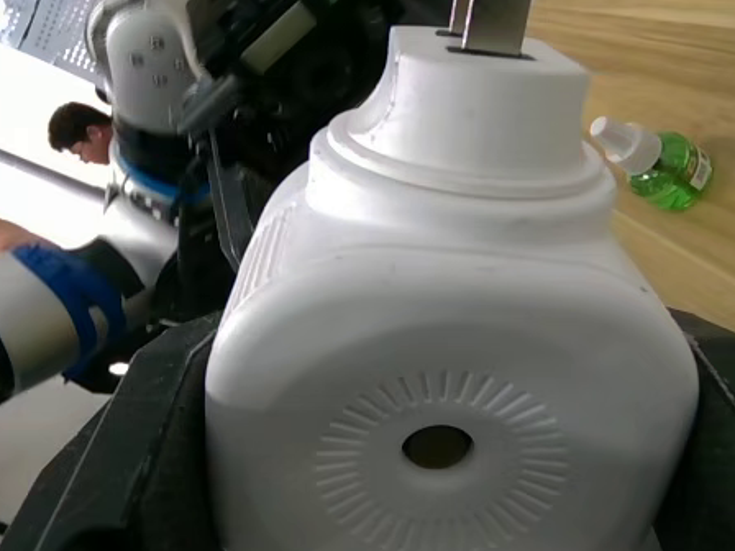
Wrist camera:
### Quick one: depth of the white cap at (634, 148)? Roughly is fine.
Roughly 41 centimetres from the viewpoint.

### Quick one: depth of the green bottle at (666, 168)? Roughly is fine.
Roughly 42 centimetres from the viewpoint.

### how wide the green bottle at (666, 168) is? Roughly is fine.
4 centimetres, roughly.

